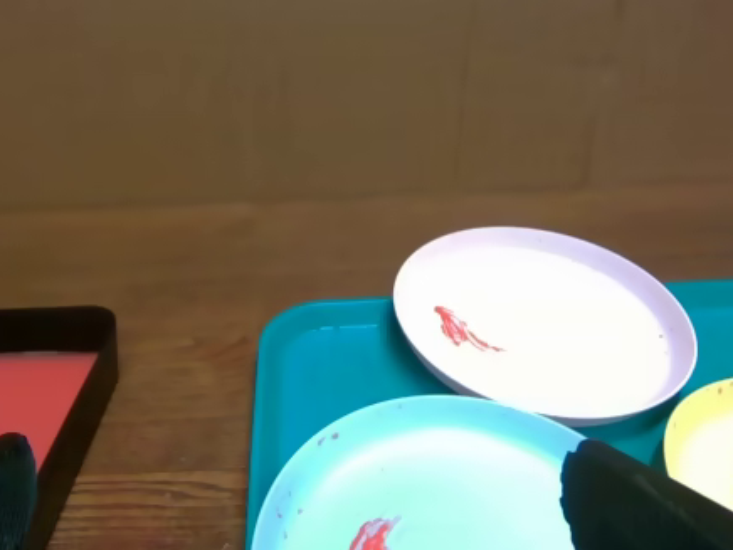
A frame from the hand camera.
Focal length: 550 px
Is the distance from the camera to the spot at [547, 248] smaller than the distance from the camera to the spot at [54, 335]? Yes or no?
No
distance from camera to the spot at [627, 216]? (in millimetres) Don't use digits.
Five hundred eighty-two millimetres
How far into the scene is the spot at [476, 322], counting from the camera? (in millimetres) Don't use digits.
Three hundred ninety-two millimetres
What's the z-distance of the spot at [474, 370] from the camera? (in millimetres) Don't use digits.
Three hundred fifty-two millimetres
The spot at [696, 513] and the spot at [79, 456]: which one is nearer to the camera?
The spot at [696, 513]
